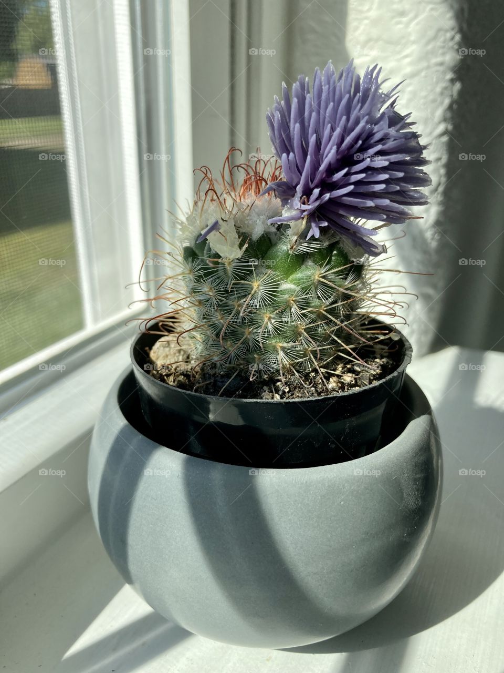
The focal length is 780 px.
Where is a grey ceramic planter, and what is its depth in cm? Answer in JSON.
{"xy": [263, 530], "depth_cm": 22.1}
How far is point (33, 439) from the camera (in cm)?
30.5
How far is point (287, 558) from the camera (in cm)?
22.2
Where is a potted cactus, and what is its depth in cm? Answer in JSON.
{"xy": [279, 389], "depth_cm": 23.9}
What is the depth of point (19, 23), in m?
0.284
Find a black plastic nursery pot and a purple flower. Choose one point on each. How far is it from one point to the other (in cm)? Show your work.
Black plastic nursery pot: at (269, 418), depth ≈ 22.9 cm
Purple flower: at (346, 155), depth ≈ 22.3 cm
Gap across the image ≈ 7.9 cm
Depth gap = 22.9 − 22.3 = 0.6 cm
Total distance = √(gap across the image² + depth gap²) = √(7.9² + 0.6²) = 7.9 cm
